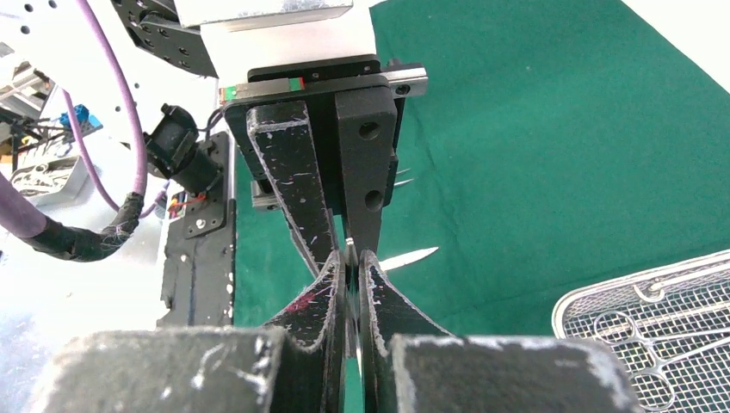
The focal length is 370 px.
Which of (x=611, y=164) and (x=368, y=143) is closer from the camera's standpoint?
(x=368, y=143)

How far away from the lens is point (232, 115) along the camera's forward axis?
13.4cm

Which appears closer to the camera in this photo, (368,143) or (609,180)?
(368,143)

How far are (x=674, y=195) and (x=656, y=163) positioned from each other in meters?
0.04

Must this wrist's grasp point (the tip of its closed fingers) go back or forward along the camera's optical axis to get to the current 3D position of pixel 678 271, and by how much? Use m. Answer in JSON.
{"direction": "forward", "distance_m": 0.111}

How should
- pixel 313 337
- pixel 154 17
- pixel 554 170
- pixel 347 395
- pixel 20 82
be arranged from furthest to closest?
pixel 20 82 → pixel 554 170 → pixel 347 395 → pixel 154 17 → pixel 313 337

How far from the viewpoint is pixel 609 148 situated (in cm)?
39.5

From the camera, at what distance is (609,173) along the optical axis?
38.2 centimetres

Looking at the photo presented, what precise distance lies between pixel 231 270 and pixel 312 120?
1.329 ft

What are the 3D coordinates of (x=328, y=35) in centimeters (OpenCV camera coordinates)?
(-1.3, -6.2, 13.2)

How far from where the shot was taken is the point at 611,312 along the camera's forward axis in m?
0.31

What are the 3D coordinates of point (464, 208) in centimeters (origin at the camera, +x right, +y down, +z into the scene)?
(11.2, 0.0, 41.9)

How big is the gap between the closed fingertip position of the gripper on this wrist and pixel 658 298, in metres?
0.24

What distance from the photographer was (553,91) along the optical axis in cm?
45.5

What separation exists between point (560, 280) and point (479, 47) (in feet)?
1.17

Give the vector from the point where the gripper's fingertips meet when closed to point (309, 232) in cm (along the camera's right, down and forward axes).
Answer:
(-2.0, -1.0, 0.9)

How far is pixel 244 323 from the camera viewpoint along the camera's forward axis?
0.44 metres

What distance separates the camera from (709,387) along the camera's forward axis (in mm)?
272

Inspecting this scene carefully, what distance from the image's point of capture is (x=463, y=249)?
15.59 inches

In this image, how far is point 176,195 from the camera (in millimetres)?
600

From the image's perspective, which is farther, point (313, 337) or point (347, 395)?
point (347, 395)

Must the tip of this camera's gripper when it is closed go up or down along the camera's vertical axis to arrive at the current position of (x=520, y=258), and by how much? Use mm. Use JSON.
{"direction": "down", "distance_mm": 29}

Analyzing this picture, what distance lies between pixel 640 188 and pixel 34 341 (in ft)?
2.68

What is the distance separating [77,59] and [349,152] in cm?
38.0

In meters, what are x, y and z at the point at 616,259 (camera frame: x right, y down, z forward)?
(0.232, 0.046, 0.340)

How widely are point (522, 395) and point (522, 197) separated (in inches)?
15.92

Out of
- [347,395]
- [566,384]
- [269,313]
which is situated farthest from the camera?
[269,313]
